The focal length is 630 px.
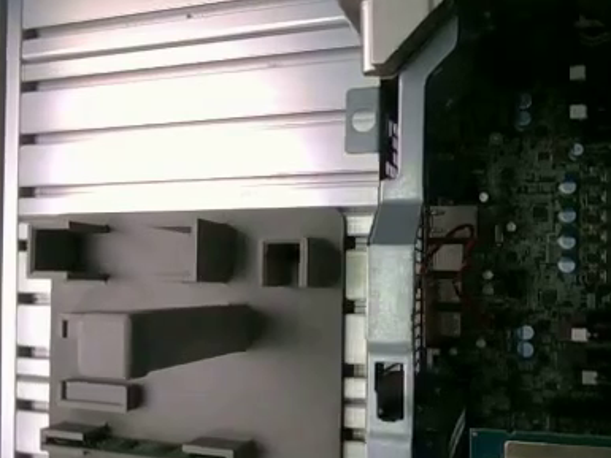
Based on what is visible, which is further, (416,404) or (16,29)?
(16,29)

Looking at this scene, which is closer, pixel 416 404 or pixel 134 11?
pixel 416 404

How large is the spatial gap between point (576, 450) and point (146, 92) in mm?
347

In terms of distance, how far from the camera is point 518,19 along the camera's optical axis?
272 millimetres

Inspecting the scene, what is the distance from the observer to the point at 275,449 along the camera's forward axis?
36.3 centimetres

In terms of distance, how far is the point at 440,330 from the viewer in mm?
307

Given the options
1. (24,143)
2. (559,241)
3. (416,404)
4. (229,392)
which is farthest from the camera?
(24,143)

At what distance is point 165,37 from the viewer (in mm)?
417

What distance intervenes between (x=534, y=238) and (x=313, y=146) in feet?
0.445

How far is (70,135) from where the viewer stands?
43.9 centimetres

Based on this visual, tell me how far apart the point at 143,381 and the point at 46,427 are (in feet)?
0.303

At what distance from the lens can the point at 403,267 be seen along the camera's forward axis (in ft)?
0.638

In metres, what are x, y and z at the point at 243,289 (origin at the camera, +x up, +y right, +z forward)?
(-0.036, -0.037, 0.378)

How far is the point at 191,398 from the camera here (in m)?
0.382

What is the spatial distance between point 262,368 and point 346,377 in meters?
0.051

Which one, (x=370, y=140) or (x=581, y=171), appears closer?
(x=370, y=140)

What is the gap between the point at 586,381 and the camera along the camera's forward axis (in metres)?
0.285

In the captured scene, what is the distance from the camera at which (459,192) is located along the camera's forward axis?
1.060 feet

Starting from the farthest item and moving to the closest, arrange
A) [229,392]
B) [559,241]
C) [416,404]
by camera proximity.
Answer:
[229,392] > [559,241] > [416,404]

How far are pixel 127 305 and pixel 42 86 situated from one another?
0.172 m

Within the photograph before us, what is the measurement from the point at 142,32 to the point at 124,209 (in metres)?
0.117

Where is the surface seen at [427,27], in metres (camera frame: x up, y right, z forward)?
(0.066, 0.040, 0.209)

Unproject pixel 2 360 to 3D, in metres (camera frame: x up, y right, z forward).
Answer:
(-0.092, -0.211, 0.437)
